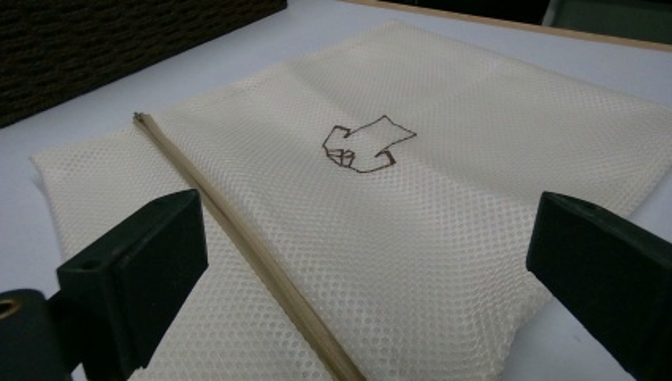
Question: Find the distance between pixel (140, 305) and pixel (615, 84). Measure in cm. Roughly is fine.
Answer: roughly 38 centimetres

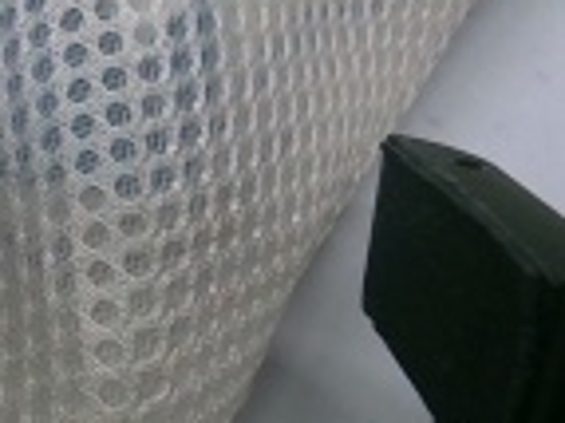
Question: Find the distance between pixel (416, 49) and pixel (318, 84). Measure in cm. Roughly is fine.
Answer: roughly 3 centimetres

